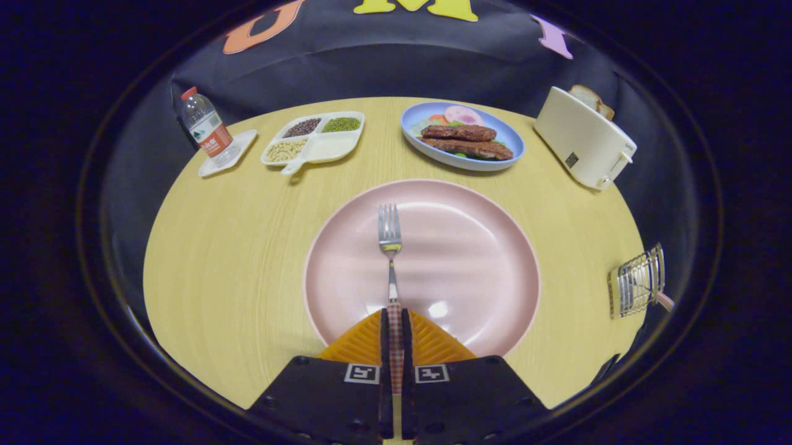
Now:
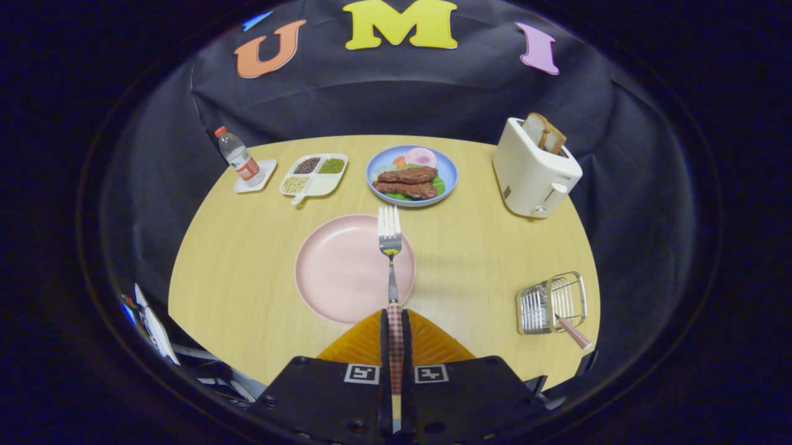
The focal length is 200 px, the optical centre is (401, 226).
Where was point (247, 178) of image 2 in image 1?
[214, 153]
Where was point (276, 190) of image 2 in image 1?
[256, 162]
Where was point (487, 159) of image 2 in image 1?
[529, 127]
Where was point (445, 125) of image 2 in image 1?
[466, 92]
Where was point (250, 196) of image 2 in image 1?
[220, 178]
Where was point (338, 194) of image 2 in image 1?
[359, 157]
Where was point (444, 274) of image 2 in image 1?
[553, 265]
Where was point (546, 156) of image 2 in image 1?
[608, 123]
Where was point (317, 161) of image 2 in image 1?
[316, 121]
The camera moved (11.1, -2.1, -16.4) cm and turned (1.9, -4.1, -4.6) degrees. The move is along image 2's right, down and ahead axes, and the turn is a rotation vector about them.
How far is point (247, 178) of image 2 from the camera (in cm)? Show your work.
In image 1: (214, 153)
Lens distortion: too large to triangulate
Estimated depth ≈ 39.4 cm
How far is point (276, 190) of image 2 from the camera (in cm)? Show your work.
In image 1: (256, 162)
Lens distortion: too large to triangulate
Estimated depth ≈ 43.5 cm
